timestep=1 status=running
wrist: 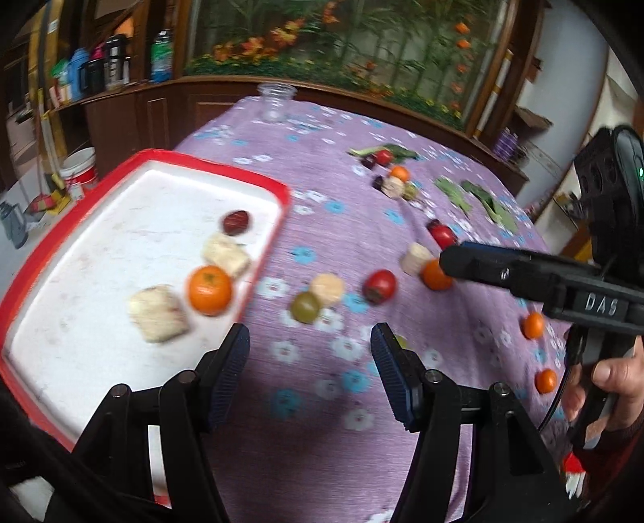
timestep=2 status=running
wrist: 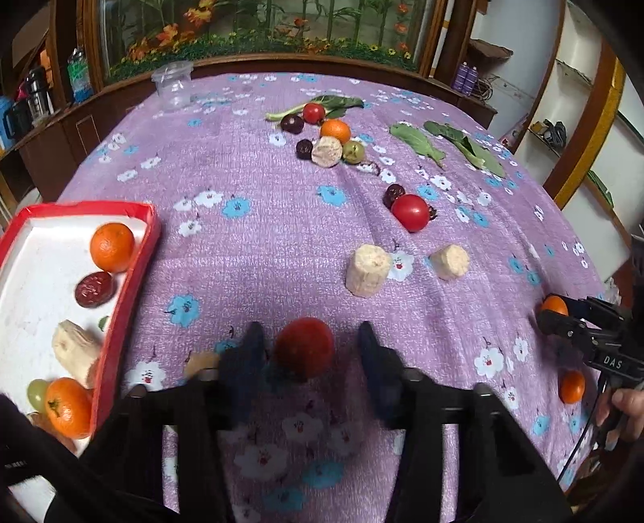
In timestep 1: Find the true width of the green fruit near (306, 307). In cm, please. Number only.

2.3

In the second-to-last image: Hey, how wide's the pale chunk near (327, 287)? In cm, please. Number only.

2.6

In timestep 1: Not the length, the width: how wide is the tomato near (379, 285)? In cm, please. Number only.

3.3

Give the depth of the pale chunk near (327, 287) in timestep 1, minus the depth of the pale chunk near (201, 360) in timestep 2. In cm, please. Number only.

9.0

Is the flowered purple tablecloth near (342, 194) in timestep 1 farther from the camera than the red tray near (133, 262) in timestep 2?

yes

